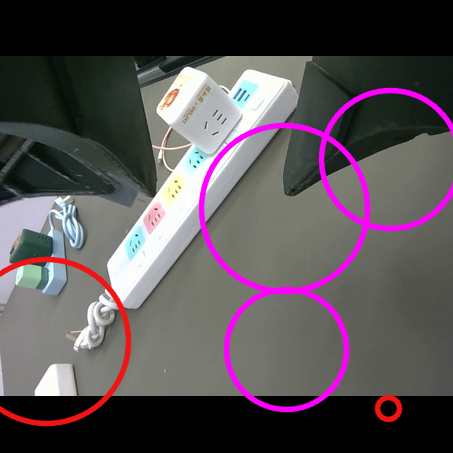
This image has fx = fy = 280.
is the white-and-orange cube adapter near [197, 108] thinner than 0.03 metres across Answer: No
